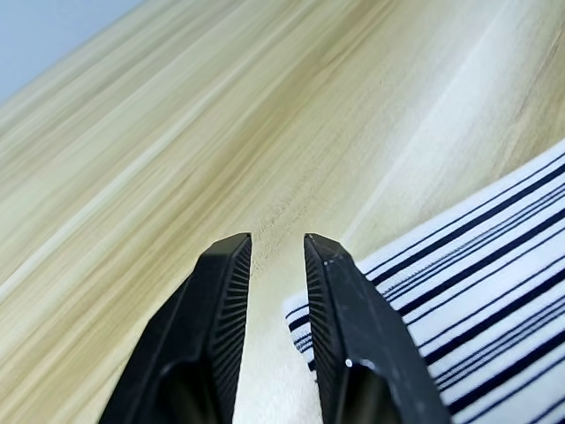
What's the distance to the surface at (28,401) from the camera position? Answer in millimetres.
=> Approximately 152 millimeters.
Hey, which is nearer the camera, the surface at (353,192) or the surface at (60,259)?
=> The surface at (353,192).
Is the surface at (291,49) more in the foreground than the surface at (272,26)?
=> Yes.
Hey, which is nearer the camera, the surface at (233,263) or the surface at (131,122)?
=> The surface at (233,263).
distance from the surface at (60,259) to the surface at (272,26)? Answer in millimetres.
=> Approximately 340 millimeters.
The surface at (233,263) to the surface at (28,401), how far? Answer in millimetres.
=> Approximately 183 millimeters.
